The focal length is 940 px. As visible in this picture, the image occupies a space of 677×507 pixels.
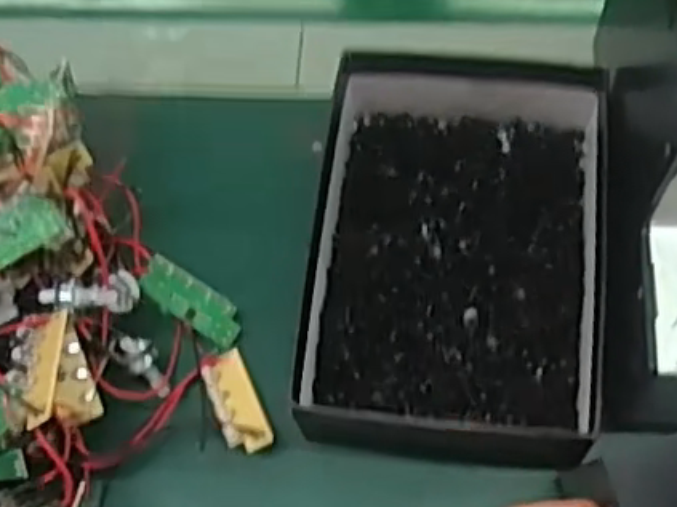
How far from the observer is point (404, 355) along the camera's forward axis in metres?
0.378

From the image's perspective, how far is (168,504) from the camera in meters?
0.383

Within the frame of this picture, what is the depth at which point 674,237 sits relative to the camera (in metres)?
0.322

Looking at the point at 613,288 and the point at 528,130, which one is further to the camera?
the point at 528,130

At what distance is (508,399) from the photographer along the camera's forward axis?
0.370 meters

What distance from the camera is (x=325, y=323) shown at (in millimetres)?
388

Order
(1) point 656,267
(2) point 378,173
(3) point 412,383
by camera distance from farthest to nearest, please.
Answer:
(2) point 378,173 → (3) point 412,383 → (1) point 656,267

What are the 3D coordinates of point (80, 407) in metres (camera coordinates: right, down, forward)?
(-0.102, 0.061, 0.377)

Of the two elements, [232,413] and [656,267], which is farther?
[232,413]

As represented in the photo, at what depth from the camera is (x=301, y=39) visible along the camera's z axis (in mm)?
468

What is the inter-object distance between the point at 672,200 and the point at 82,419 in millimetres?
240

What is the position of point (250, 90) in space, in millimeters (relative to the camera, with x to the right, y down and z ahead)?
(-42, -79, 457)

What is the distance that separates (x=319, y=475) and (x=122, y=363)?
0.092 m

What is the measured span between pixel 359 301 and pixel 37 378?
12.8 cm

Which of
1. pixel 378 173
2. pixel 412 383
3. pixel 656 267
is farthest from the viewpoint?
pixel 378 173

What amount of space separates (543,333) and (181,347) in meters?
0.152

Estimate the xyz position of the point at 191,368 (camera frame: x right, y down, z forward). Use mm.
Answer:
(-62, 49, 399)

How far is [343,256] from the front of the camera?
1.317 feet

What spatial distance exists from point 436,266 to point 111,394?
0.144 m

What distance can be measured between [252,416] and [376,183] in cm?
11.6

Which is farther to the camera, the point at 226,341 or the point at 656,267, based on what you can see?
the point at 226,341

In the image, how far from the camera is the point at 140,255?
1.358 ft

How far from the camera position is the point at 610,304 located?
341 millimetres
